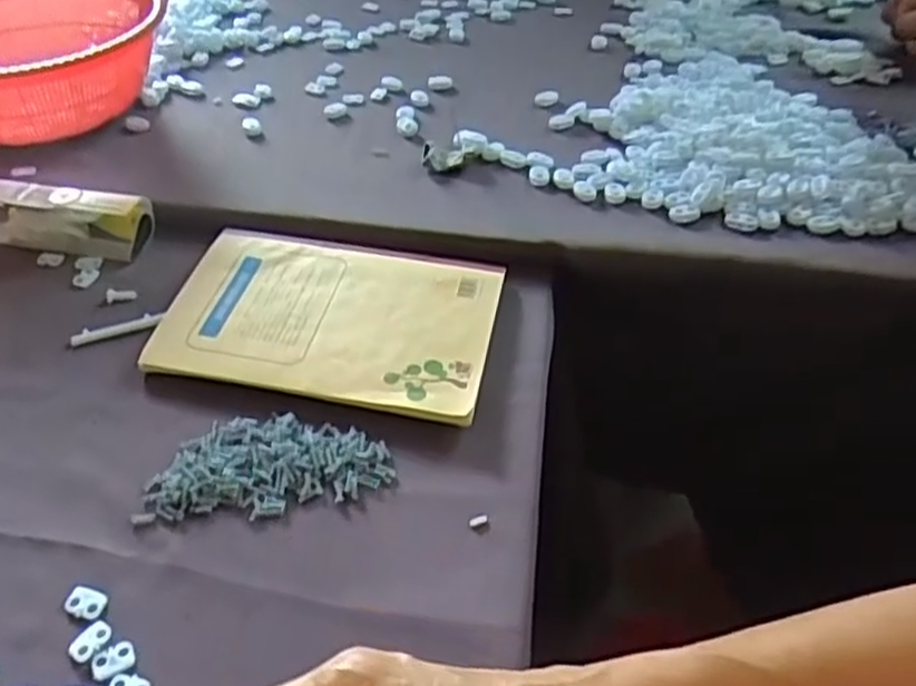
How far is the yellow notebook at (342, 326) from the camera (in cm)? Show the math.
Edges: (173, 299), (488, 352)
True span ≈ 20.6 cm
Apparent span = √((488 - 173)² + (352 - 299)²) = 319 px
Focal length ≈ 810 px
Depth = focal length × true span / apparent span = 810 × 20.6 / 319 = 52.3 cm
